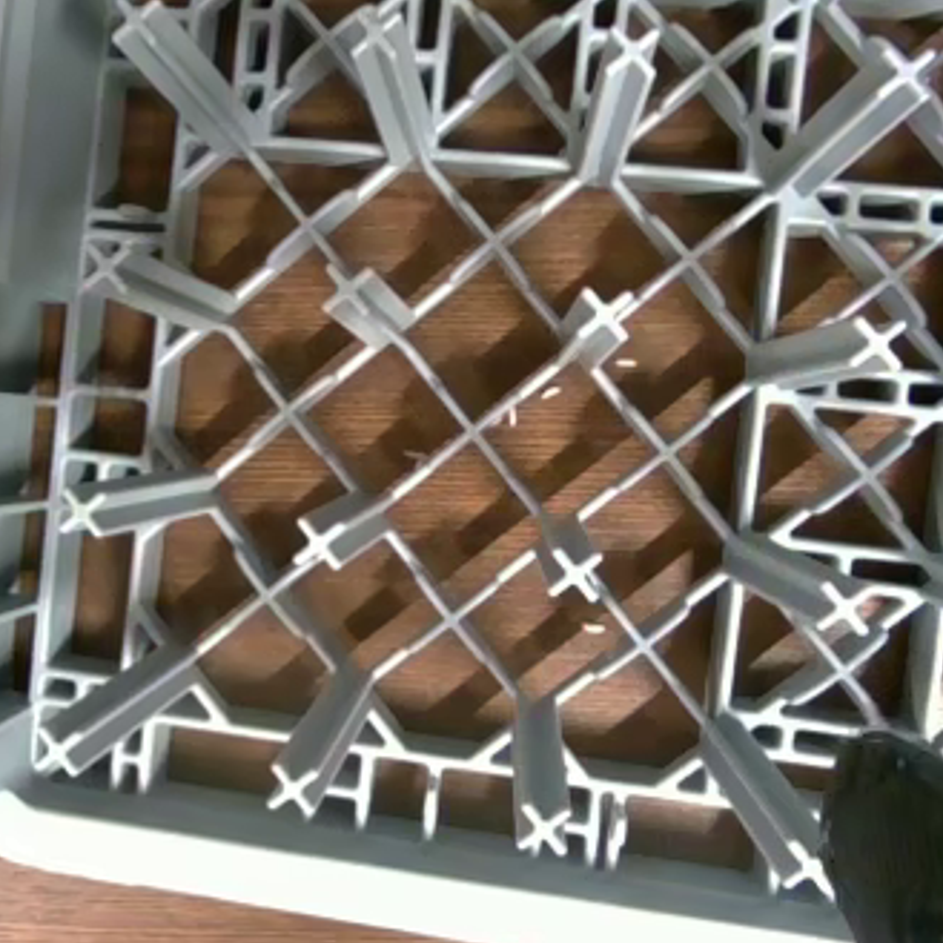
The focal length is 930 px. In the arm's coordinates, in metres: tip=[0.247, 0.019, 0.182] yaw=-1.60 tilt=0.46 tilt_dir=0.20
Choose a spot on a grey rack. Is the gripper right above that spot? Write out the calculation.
Grey rack: pixel (434, 497)
Where the gripper would land: (469, 562)
Gap right in the image ≈ -0.012 m
Gap up in the image ≈ 0.020 m
Image right, in the arm's axes = (cos(yaw), sin(yaw)) = (cos(-1.60), sin(-1.60)) = (-0.029, -1.000)
Image up, in the arm's axes = (-sin(yaw), cos(yaw)) = (1.000, -0.029)
Move = gap right × image right + gap up × image up = -0.012 × (-0.029, -1.000) + 0.020 × (1.000, -0.029) = (0.020, 0.011) m
Target = tip + move = (0.247, 0.019) + (0.020, 0.011) = (0.267, 0.030) m
Length of the move = √(0.020² + 0.011²) = 0.023 m
Lined up (within 0.02 m)? 0.023 ≥ 0.02, so no
